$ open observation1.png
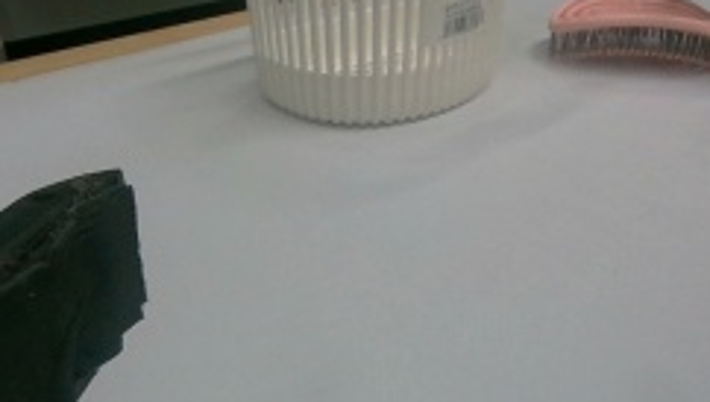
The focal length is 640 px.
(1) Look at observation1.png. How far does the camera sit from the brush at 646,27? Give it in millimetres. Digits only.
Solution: 405
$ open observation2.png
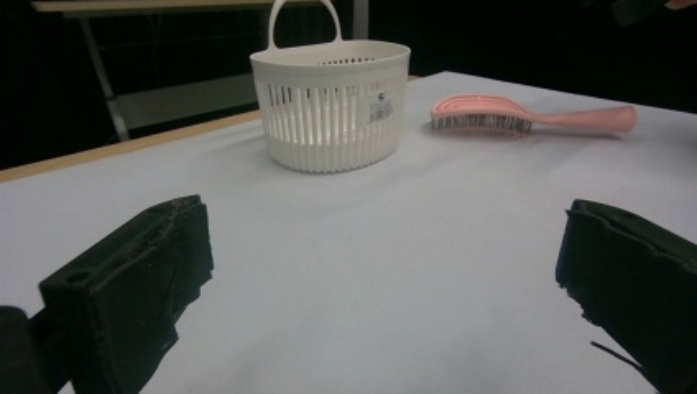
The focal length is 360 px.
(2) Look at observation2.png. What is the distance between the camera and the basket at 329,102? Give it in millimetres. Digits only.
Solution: 305
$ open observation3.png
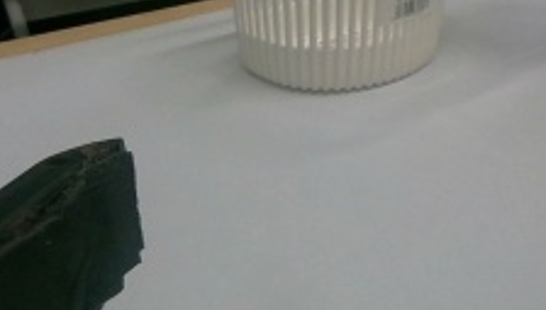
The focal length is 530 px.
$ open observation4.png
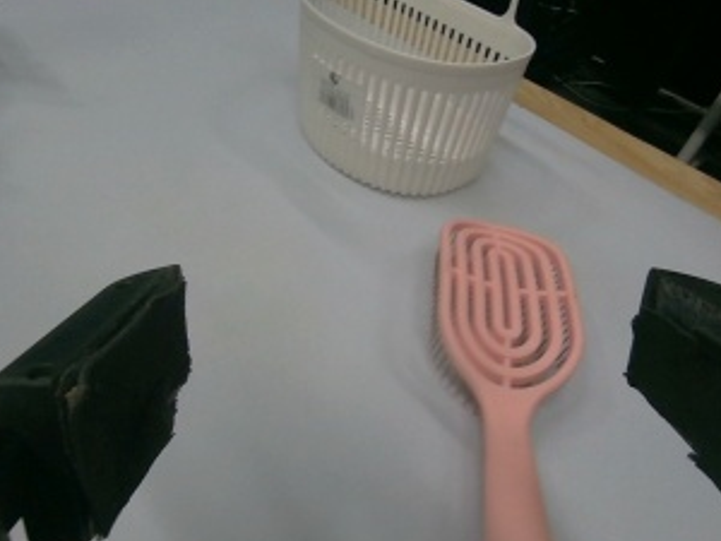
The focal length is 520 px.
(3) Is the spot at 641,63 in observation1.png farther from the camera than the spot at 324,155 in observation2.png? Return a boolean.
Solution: true
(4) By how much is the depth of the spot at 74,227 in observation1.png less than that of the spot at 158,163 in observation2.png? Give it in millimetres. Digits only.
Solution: 295
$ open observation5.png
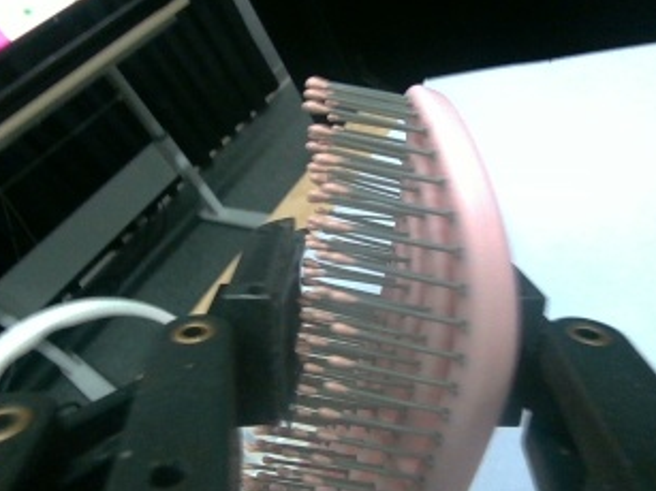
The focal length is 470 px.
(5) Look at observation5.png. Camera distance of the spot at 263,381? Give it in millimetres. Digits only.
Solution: 82
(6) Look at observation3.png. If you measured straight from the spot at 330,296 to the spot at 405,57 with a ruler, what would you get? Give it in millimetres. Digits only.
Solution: 197
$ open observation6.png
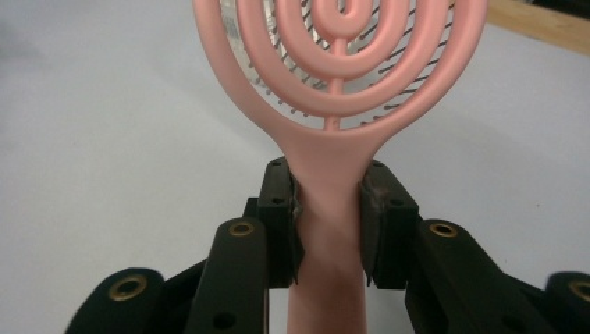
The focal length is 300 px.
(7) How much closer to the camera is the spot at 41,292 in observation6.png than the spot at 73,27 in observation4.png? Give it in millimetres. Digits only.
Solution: 283
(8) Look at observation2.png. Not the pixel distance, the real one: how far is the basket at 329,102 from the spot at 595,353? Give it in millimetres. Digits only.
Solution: 248
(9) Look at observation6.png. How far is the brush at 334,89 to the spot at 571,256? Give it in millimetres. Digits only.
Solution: 198
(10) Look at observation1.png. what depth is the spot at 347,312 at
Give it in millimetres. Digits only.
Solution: 225
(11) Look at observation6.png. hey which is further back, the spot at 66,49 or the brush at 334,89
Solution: spot at 66,49
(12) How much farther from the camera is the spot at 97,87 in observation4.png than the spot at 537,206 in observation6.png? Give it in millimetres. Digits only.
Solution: 210
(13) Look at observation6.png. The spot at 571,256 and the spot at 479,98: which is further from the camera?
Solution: spot at 479,98
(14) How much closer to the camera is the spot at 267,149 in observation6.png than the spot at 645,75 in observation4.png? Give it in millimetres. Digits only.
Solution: 1436
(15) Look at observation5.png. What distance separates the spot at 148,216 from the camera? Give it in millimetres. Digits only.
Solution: 2102
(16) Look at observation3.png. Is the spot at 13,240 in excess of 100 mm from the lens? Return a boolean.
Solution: false
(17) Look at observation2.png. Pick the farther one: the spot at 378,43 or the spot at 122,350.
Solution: spot at 378,43
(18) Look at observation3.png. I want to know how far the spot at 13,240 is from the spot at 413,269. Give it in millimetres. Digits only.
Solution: 170
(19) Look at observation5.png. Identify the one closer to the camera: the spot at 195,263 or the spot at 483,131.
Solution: spot at 483,131
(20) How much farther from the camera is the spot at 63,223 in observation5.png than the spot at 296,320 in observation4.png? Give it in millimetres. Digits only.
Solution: 1204
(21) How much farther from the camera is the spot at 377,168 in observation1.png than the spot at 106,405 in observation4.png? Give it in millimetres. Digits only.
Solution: 242
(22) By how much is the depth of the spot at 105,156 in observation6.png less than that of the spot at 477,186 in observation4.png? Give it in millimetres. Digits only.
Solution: 151
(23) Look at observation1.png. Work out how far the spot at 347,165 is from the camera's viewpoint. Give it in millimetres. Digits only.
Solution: 311
